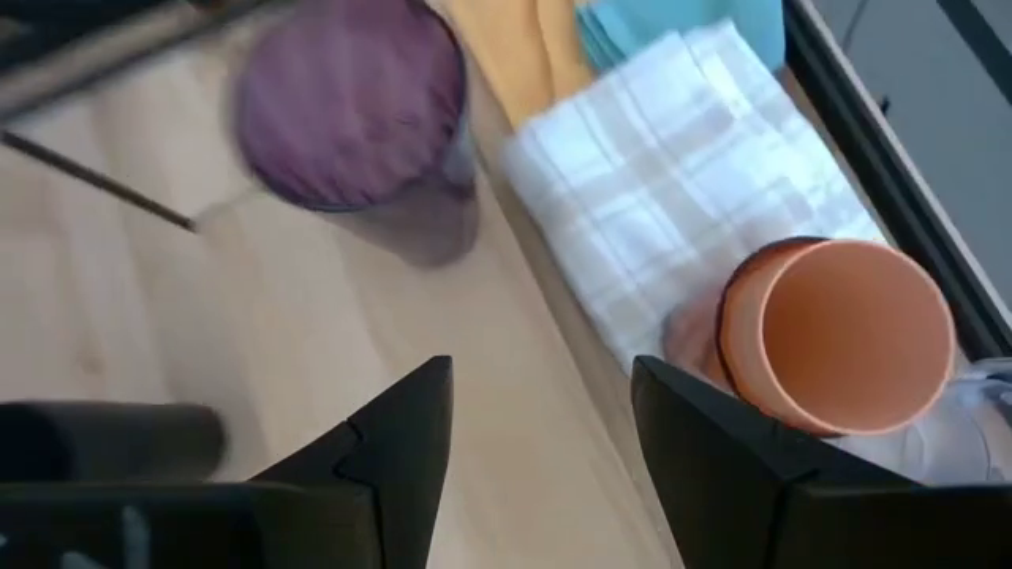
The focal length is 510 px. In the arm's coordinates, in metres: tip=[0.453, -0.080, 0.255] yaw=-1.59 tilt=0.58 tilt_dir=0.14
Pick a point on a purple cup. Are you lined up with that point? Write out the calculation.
Purple cup: at (351, 103)
Spot straight below the gripper: (552, 388)
Error right in the picture ≈ -0.072 m
Error up in the picture ≈ 0.103 m
Picture right, in the arm's axes = (cos(yaw), sin(yaw)) = (cos(-1.59), sin(-1.59)) = (-0.019, -1.000)
Picture up, in the arm's axes = (-sin(yaw), cos(yaw)) = (1.000, -0.019)
Move = error right * picture right + error up * picture up = -0.072 * (-0.019, -1.000) + 0.103 * (1.000, -0.019) = (0.104, 0.070) m
Goal = tip + move = (0.453, -0.080) + (0.104, 0.070) = (0.557, -0.010) m
Distance to move = sqrt(0.104^2 + 0.070^2) = 0.125 m
Lined up (within 0.02 m)? 0.125 >= 0.02, so no
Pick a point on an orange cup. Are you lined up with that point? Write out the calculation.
Orange cup: at (835, 331)
Spot straight below the gripper: (552, 388)
Error right in the picture ≈ 0.132 m
Error up in the picture ≈ 0.026 m
Picture right, in the arm's axes = (cos(yaw), sin(yaw)) = (cos(-1.59), sin(-1.59)) = (-0.019, -1.000)
Picture up, in the arm's axes = (-sin(yaw), cos(yaw)) = (1.000, -0.019)
Move = error right * picture right + error up * picture up = 0.132 * (-0.019, -1.000) + 0.026 * (1.000, -0.019) = (0.023, -0.132) m
Goal = tip + move = (0.453, -0.080) + (0.023, -0.132) = (0.476, -0.212) m
Distance to move = sqrt(0.023^2 + (-0.132)^2) = 0.134 m
Lined up (within 0.02 m)? 0.134 >= 0.02, so no
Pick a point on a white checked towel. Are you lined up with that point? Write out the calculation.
White checked towel: at (664, 166)
Spot straight below the gripper: (552, 388)
Error right in the picture ≈ 0.078 m
Error up in the picture ≈ 0.148 m
Picture right, in the arm's axes = (cos(yaw), sin(yaw)) = (cos(-1.59), sin(-1.59)) = (-0.019, -1.000)
Picture up, in the arm's axes = (-sin(yaw), cos(yaw)) = (1.000, -0.019)
Move = error right * picture right + error up * picture up = 0.078 * (-0.019, -1.000) + 0.148 * (1.000, -0.019) = (0.147, -0.081) m
Goal = tip + move = (0.453, -0.080) + (0.147, -0.081) = (0.600, -0.161) m
Distance to move = sqrt(0.147^2 + (-0.081)^2) = 0.168 m
Lined up (within 0.02 m)? 0.168 >= 0.02, so no
